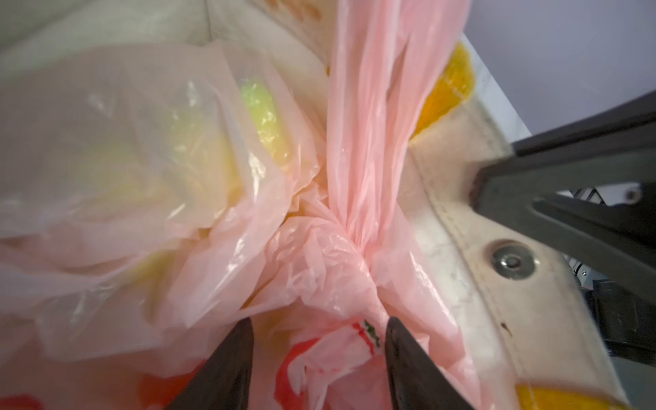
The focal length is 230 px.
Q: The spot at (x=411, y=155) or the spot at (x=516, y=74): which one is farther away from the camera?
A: spot at (x=516, y=74)
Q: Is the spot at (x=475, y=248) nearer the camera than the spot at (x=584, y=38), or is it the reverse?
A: spot at (x=475, y=248)
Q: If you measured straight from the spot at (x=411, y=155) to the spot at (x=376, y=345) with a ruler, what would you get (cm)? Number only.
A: 6.3
